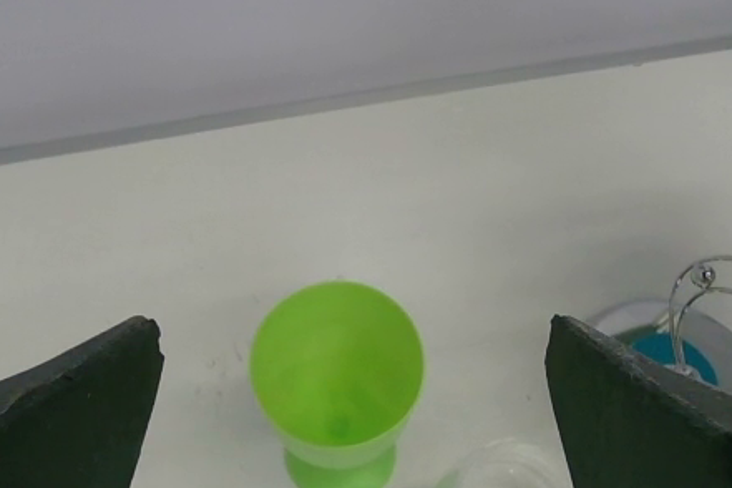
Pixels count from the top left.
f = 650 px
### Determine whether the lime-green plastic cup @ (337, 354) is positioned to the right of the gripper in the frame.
No.

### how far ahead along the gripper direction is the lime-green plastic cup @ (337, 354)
110 millimeters.

